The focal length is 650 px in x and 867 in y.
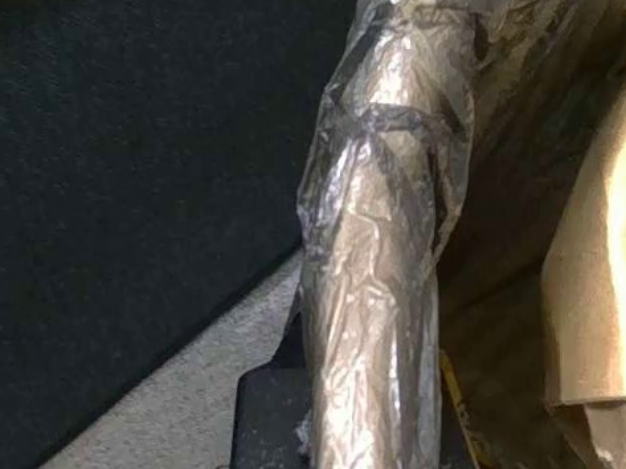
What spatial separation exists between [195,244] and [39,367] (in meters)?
0.074

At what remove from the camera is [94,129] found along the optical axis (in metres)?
0.225

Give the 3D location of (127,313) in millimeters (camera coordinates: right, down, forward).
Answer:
(-78, 25, 268)

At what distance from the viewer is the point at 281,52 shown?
0.270m

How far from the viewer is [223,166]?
0.894 feet

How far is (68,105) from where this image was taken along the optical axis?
0.706 ft

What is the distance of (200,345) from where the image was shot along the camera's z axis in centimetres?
30.5

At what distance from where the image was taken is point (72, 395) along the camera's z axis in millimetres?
263

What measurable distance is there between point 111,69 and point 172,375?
12.2 centimetres

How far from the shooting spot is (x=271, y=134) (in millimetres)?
284

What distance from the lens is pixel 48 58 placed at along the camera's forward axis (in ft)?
0.672

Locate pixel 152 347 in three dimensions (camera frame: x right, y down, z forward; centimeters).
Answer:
(-7.2, 3.8, 28.6)

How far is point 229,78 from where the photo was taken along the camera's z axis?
0.258 metres

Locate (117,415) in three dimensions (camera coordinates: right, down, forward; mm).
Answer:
(-91, 63, 291)

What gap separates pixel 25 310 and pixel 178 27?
9.6 centimetres
